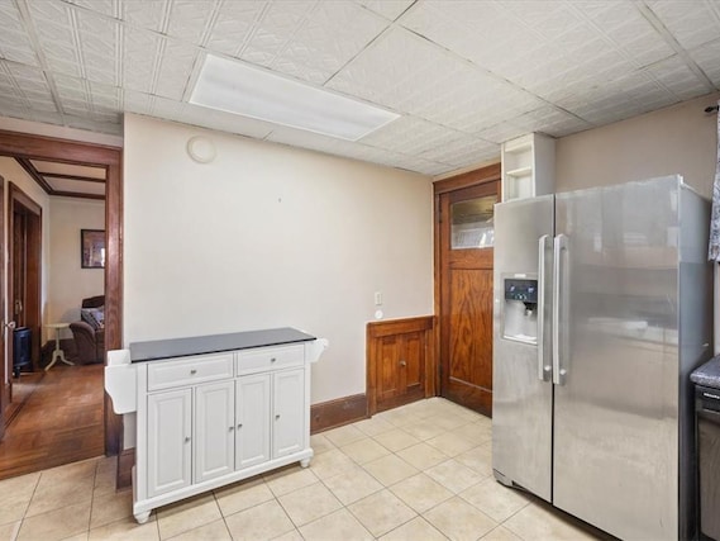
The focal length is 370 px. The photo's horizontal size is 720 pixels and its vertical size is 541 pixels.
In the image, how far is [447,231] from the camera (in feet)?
12.9

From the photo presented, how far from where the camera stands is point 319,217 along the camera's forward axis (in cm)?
325

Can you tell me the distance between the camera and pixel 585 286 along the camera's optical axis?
77.6 inches

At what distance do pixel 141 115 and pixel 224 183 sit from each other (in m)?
0.65

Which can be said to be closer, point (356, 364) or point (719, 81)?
point (719, 81)

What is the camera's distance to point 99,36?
5.37ft

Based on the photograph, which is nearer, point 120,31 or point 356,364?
point 120,31

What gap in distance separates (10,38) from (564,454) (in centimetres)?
341

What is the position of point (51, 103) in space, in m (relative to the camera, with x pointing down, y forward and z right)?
(-1.01, 2.27, -1.87)

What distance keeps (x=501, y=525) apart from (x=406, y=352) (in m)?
1.90

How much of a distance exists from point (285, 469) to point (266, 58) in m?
2.56

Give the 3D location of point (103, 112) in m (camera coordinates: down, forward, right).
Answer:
(-1.02, 2.40, -1.65)

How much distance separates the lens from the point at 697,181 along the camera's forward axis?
219 cm

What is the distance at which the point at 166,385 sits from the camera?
216cm

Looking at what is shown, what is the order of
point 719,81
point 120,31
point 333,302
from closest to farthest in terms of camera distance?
point 120,31, point 719,81, point 333,302

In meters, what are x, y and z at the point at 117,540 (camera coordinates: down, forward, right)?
(1.40, 1.94, -1.26)

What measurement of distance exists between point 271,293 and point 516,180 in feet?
7.31

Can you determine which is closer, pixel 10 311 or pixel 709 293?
pixel 709 293

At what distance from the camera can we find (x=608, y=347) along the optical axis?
189 cm

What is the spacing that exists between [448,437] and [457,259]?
170cm

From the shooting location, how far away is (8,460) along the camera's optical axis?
2660 mm

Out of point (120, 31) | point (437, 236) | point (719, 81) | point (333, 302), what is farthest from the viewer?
point (437, 236)

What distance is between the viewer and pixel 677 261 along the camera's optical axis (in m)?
1.67
